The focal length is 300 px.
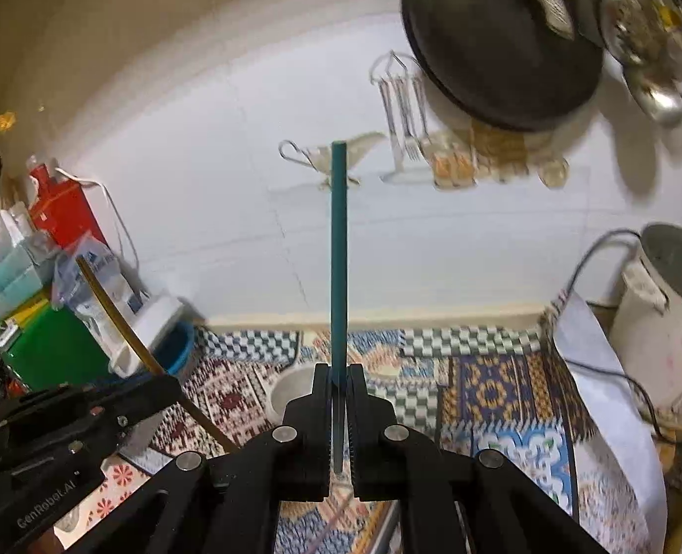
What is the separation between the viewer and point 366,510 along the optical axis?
0.27 meters

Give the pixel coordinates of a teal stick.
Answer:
(339, 249)

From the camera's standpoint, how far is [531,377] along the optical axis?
1.168 feet

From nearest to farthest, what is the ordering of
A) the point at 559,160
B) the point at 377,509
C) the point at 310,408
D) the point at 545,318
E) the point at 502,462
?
the point at 502,462 → the point at 310,408 → the point at 377,509 → the point at 559,160 → the point at 545,318

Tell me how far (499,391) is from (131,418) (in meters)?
0.41

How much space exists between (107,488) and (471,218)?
697mm

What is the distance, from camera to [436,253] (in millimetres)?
406

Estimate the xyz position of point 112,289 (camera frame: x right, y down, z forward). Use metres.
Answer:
(-0.418, 0.016, 0.445)

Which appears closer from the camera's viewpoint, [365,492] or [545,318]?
[365,492]

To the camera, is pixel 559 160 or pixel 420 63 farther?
pixel 559 160

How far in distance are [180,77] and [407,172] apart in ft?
1.10

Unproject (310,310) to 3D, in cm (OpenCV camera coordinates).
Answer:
(-5.2, 5.5, 50.9)

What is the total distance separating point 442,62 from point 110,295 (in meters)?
0.59

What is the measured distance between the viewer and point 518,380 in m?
0.36

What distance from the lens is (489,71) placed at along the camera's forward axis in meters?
0.21

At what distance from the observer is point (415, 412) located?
36.2 centimetres

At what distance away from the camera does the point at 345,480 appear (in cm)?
30.2

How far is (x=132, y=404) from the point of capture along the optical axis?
0.338 ft
